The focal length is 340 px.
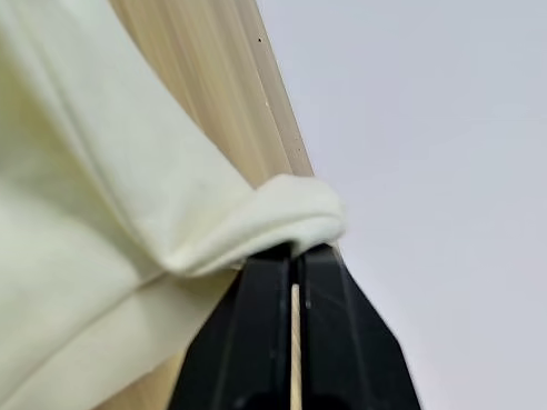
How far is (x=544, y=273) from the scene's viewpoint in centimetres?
44.8

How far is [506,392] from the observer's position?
474 millimetres

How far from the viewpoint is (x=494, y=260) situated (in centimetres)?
45.7

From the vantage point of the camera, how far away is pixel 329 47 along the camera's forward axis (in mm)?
473

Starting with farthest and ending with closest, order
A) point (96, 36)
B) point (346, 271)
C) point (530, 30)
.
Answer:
point (530, 30) → point (96, 36) → point (346, 271)

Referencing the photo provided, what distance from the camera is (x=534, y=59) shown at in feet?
1.37

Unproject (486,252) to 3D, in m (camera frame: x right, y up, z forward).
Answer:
(0.284, -0.064, 0.458)

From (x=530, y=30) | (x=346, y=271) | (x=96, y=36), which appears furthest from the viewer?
(x=530, y=30)

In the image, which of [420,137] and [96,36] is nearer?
[96,36]

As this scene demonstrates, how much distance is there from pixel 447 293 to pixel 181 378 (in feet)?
1.63

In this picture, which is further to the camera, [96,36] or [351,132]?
[351,132]

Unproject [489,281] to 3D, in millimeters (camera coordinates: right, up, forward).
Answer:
(292, -104, 461)

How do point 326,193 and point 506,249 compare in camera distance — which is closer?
point 326,193

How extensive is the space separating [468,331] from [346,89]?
0.38 m

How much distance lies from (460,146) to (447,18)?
15.7 centimetres

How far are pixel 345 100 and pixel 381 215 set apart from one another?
0.17 metres

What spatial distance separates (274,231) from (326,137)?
0.43m

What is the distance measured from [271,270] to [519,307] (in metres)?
0.52

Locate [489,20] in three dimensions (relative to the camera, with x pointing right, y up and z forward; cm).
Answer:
(25.8, 22.0, 42.1)

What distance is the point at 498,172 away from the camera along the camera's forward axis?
44.2 cm

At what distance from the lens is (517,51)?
419 millimetres

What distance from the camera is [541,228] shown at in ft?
1.45

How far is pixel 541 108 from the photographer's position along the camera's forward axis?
422 millimetres
